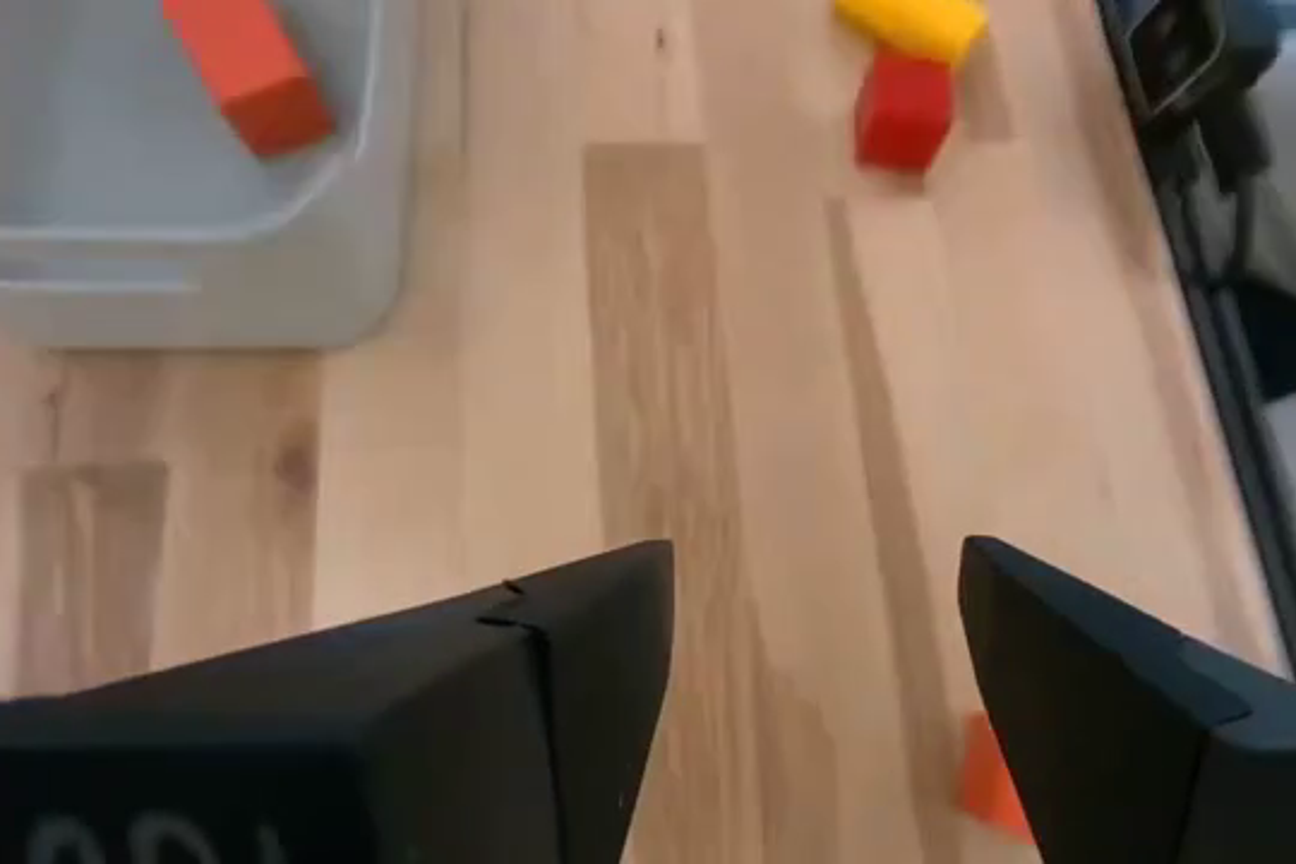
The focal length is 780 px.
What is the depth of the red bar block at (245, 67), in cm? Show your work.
Actual span: about 2.9 cm
Edges: (210, 88), (289, 42)
Span in the image = sqrt((289 - 210)^2 + (88 - 42)^2) = 91 px
Depth = focal length * actual span / span in the image = 780 * 2.9 / 91 = 24.9 cm
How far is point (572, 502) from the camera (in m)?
0.256
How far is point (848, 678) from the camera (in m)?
0.253
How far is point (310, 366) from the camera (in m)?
0.257
